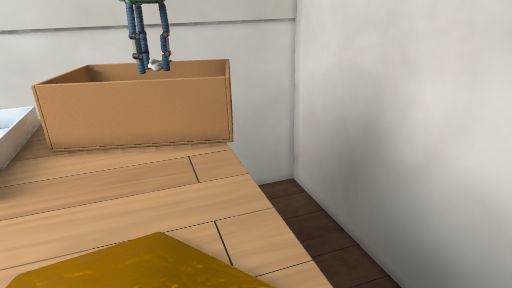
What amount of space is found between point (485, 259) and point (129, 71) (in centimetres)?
111.4

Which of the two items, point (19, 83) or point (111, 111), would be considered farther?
point (19, 83)

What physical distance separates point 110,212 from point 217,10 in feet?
4.254

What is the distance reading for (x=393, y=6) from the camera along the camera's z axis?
1062mm

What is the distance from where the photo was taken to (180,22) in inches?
59.77

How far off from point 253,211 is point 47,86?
1.648 ft

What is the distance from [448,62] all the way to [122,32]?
4.255ft

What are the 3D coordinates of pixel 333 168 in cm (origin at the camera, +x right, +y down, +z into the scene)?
(37.6, 11.9, 158.2)

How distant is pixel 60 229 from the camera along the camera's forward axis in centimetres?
45.4

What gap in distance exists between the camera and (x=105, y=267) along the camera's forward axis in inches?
14.60

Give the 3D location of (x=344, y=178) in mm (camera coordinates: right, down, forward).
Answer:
(408, 159, 1502)

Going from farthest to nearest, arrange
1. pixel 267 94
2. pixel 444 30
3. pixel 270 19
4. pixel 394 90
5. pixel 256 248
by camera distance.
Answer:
1. pixel 267 94
2. pixel 270 19
3. pixel 394 90
4. pixel 444 30
5. pixel 256 248

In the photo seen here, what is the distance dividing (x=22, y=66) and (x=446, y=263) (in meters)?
1.776

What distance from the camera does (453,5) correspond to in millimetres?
864

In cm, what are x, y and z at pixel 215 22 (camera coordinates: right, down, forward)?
(-19.7, -59.1, 158.6)

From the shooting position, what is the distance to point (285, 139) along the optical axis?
195.3 centimetres

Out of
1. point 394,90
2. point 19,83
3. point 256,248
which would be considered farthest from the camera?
point 19,83

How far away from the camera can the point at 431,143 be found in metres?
1.003

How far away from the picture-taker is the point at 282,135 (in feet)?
6.352

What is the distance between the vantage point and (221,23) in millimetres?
1597

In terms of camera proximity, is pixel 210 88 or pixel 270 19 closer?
pixel 210 88

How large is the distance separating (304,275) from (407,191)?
0.903 m

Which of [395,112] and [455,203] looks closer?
[455,203]
